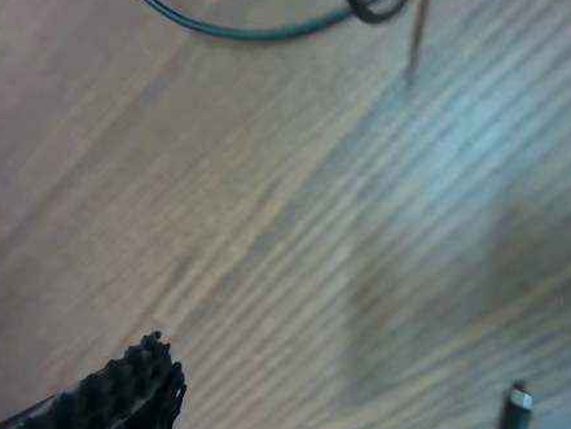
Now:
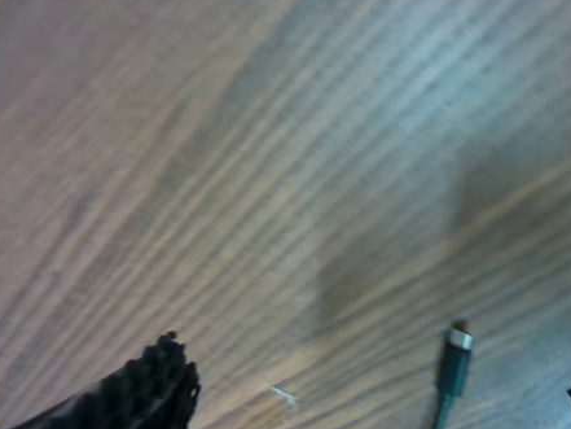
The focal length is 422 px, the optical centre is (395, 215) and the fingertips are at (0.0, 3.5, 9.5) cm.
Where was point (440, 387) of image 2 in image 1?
out of view
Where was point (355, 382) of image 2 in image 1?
out of view
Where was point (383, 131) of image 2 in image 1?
[451, 209]
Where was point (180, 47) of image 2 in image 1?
[277, 135]
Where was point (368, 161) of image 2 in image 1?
[437, 234]
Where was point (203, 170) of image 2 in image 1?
[291, 238]
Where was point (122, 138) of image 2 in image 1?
[222, 209]
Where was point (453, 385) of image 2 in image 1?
out of view
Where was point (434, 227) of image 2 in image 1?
[498, 294]
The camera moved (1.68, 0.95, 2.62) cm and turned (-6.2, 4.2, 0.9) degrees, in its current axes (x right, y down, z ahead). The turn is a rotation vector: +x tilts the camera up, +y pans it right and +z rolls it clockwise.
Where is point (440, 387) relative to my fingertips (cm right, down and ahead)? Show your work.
Same point in image 1: out of view, so can't triangulate
Estimated depth: about 17.8 cm
Right of the camera = (x - centre x) * depth / focal length = (440 - 395) * 17.8 / 422 = 1.9 cm
Down from the camera = (y - centre y) * depth / focal length = (387 - 215) * 17.8 / 422 = 7.3 cm
From the fingertips = (right, down, depth) - fingertips = (1.9, 7.3, 17.8) - (0.0, 3.5, 9.5) = (1.9, 3.8, 8.3) cm
Would the fingertips close on that exact spot? no
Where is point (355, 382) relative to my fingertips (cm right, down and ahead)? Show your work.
Same point in image 1: out of view, so can't triangulate
Estimated depth: about 19.1 cm
Right of the camera = (x - centre x) * depth / focal length = (355 - 395) * 19.1 / 422 = -1.8 cm
Down from the camera = (y - centre y) * depth / focal length = (382 - 215) * 19.1 / 422 = 7.6 cm
From the fingertips = (right, down, depth) - fingertips = (-1.8, 7.6, 19.1) - (0.0, 3.5, 9.5) = (-1.8, 4.1, 9.6) cm
Would the fingertips close on that exact spot? no
